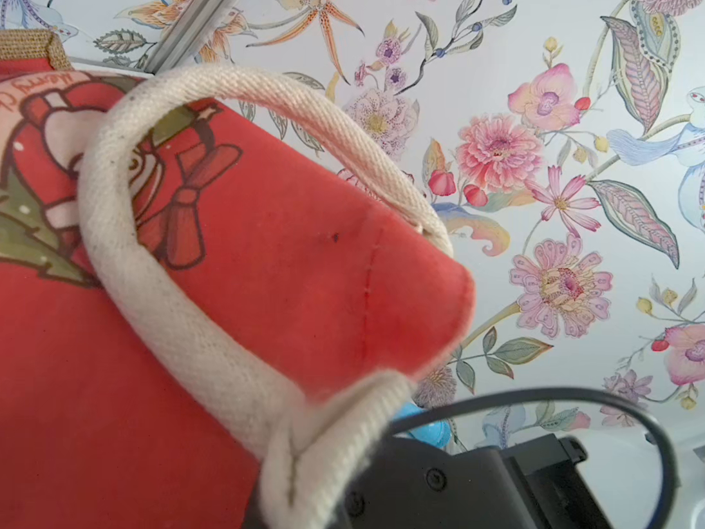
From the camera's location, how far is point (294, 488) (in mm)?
79

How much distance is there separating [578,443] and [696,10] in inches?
24.74

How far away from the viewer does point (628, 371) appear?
2.427 ft

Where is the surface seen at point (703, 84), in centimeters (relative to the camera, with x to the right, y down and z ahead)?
(45.3, -22.2, 61.8)

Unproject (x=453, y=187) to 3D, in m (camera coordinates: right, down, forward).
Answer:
(0.154, -0.116, 0.706)

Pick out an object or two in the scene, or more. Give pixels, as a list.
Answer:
- white rope handle [152, 316]

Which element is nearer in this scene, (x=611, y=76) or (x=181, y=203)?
(x=181, y=203)

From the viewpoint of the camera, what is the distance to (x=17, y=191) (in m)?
0.105

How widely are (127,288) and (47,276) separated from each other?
0.81 inches

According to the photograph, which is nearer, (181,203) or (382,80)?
(181,203)

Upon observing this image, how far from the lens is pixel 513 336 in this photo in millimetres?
756

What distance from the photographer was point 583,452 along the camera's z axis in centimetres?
21.9

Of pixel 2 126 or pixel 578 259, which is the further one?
pixel 578 259

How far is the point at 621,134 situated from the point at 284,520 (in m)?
0.721

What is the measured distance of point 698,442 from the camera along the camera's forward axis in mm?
233

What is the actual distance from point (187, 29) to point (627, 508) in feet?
2.536

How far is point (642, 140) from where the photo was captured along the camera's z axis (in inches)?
25.47

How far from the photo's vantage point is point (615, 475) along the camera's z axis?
0.738 feet
